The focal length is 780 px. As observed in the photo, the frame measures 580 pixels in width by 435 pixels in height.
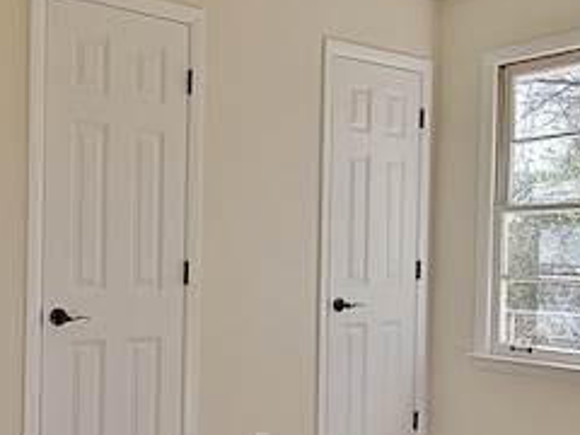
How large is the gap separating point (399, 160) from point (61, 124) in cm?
188

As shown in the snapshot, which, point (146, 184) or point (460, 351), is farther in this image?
point (460, 351)

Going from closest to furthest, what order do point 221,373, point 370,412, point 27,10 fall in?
point 27,10 → point 221,373 → point 370,412

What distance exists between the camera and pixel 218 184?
3.27m

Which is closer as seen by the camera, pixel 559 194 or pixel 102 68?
pixel 102 68

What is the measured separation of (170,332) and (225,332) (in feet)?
0.97

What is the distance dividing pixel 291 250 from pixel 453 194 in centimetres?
105

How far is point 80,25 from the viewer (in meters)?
2.84

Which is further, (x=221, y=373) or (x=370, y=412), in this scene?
(x=370, y=412)

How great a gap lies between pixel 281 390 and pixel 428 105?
1702 mm

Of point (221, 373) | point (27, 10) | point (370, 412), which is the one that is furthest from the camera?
point (370, 412)

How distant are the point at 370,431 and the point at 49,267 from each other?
192 cm

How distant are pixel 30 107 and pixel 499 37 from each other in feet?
7.82

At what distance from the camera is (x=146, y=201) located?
301cm

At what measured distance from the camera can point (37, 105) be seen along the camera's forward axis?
2690mm

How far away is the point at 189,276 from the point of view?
3.13 m

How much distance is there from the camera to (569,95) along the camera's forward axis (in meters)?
3.79

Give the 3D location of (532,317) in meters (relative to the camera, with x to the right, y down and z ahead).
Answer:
(1.12, 0.48, 3.84)

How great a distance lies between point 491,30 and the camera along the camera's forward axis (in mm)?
4050

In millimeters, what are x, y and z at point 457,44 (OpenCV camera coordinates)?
(829, -871, 4187)

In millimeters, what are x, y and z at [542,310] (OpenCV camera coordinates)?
(1155, 445, 3801)

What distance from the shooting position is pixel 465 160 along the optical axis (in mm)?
4105

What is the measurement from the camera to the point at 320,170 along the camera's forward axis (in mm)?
3664
